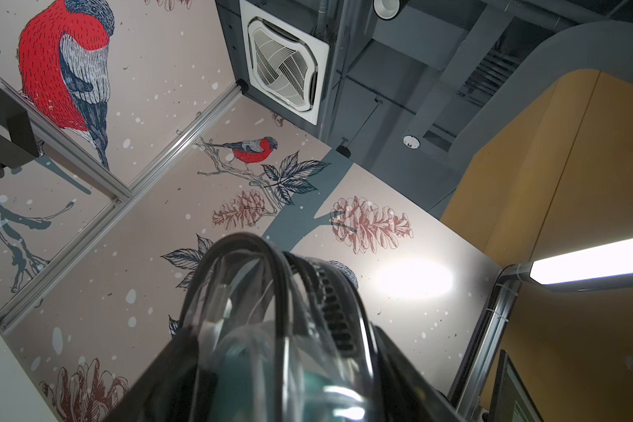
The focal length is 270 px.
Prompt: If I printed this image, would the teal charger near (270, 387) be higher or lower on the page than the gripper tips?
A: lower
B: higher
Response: A: lower

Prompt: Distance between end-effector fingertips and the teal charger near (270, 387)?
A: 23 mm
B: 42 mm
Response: A: 23 mm

